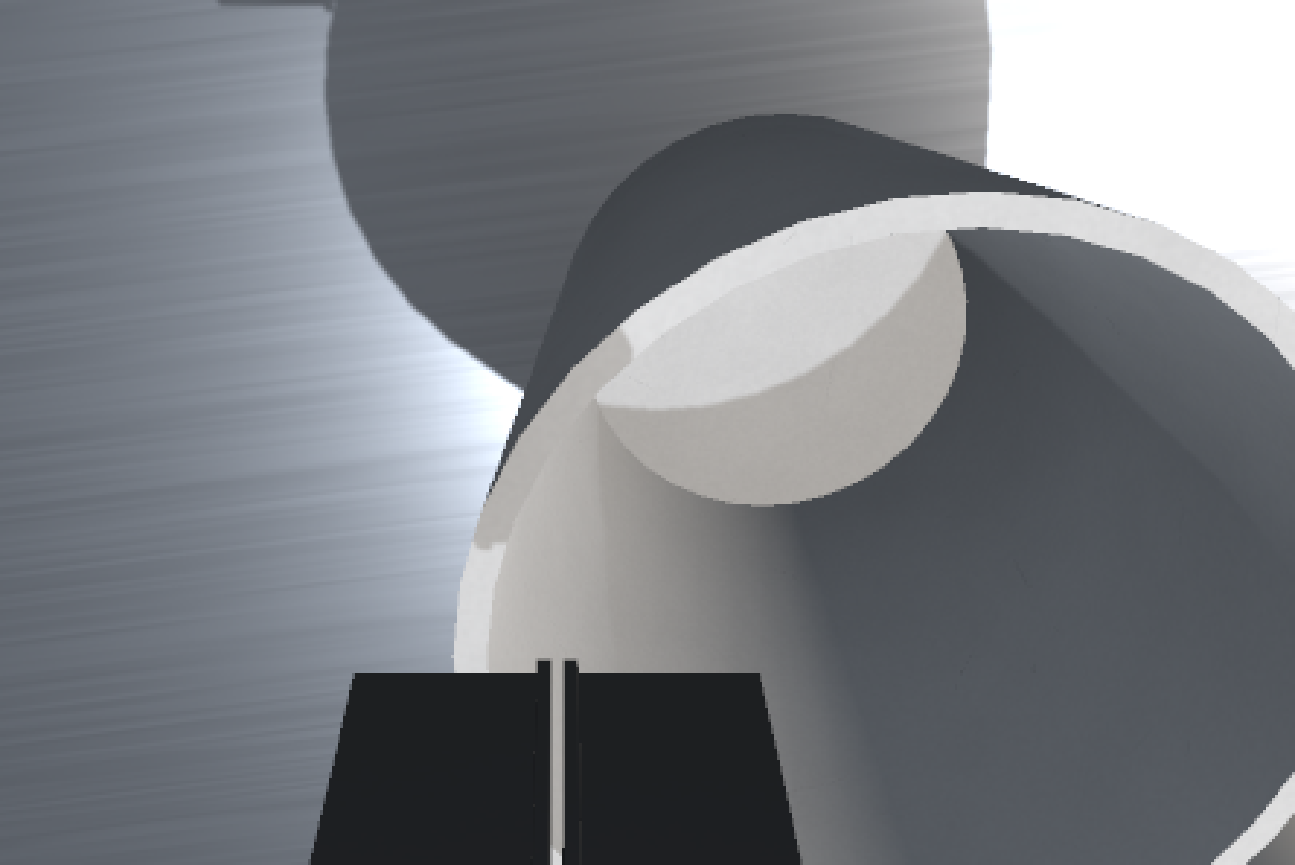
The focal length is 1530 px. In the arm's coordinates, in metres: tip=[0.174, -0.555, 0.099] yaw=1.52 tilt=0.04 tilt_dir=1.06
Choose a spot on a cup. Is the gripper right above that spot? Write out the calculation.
Cup: pixel (947, 519)
Going straight down, the gripper lands at: (538, 449)
Error right in the picture ≈ 0.057 m
Error up in the picture ≈ -0.030 m
Picture right, in the arm's axes = (cos(yaw), sin(yaw)) = (cos(1.52), sin(1.52)) = (0.051, 0.999)
Picture up, in the arm's axes = (-sin(yaw), cos(yaw)) = (-0.999, 0.051)
Move = error right · picture right + error up · picture up = 0.057 · (0.051, 0.999) + (-0.030) · (-0.999, 0.051) = (0.033, 0.055) m
New position = tip + move = (0.174, -0.555) + (0.033, 0.055) = (0.207, -0.500) m
Distance to move = √(0.033² + 0.055²) = 0.064 m
Lined up (within 0.02 m)? 0.064 ≥ 0.02, so no
